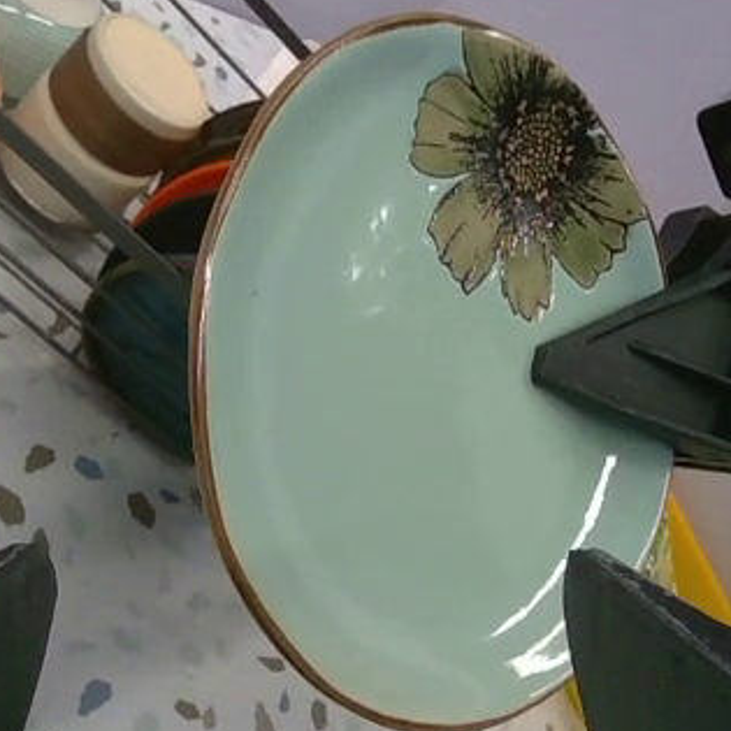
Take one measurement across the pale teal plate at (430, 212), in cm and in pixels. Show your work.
Actual size ≈ 18.6 cm
Opposite edges: (410, 17), (446, 728)
Size in the image = sqrt((446 - 410)^2 + (728 - 17)^2) = 712 px
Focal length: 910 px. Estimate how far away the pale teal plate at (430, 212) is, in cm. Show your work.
Distance from the camera = focal length * actual size / size in the image = 910 * 18.6 / 712 = 23.8 cm
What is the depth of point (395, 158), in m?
0.244
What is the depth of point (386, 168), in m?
0.243
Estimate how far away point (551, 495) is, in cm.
29.3
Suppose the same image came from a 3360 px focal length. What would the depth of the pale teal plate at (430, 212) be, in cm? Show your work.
Distance from the camera = focal length * actual size / size in the image = 3360 * 18.6 / 712 = 87.8 cm
